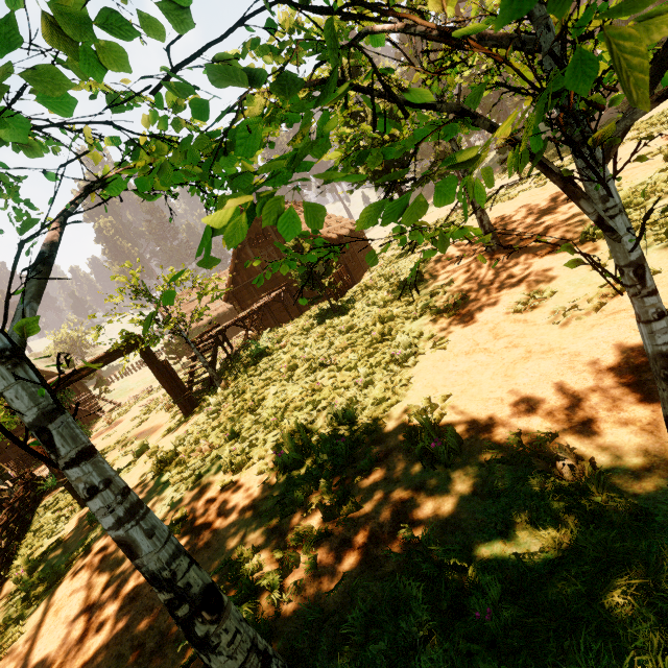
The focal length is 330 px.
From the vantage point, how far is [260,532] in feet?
15.1

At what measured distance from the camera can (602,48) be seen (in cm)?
244

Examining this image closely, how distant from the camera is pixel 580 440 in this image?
3494 millimetres

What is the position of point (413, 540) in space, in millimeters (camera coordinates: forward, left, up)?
(3381, -808, -2087)

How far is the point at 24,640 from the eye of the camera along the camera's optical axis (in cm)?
534

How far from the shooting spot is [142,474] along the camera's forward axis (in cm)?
913

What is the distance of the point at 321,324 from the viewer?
530 inches

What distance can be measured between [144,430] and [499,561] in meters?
15.7

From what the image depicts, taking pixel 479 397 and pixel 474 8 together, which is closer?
pixel 479 397

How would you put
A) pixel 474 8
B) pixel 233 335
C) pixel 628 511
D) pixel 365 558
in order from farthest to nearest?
1. pixel 233 335
2. pixel 474 8
3. pixel 365 558
4. pixel 628 511

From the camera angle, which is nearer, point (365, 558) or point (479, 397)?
point (365, 558)

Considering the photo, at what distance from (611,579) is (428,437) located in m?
2.16

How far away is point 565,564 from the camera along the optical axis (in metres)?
2.50

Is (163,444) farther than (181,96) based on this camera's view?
Yes

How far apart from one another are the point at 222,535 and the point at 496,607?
398 centimetres

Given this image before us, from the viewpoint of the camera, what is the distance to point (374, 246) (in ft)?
115

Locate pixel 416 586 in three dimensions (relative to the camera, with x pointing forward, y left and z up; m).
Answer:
(2.80, -0.70, -2.11)

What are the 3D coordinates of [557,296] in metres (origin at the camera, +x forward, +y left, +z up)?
(6.36, -4.26, 0.71)

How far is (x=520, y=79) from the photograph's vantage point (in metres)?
2.83

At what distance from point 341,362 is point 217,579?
5.60 meters

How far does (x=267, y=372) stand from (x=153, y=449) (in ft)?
13.4

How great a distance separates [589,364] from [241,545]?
527 centimetres

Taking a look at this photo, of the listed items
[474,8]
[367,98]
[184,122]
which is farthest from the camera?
[474,8]
